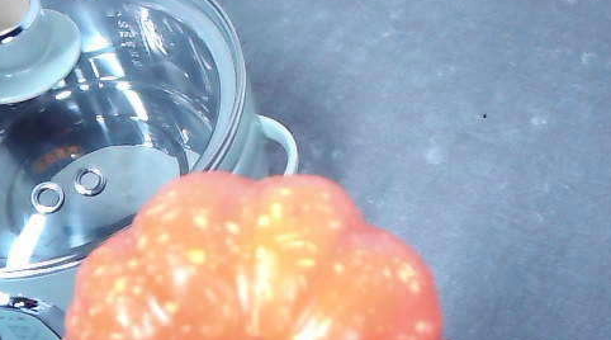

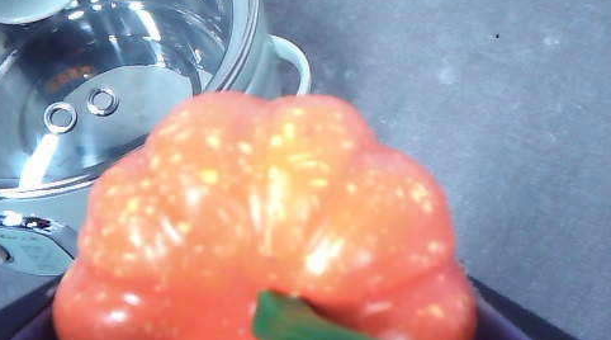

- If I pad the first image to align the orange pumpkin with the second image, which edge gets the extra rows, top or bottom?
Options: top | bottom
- bottom
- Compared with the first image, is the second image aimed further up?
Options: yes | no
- no
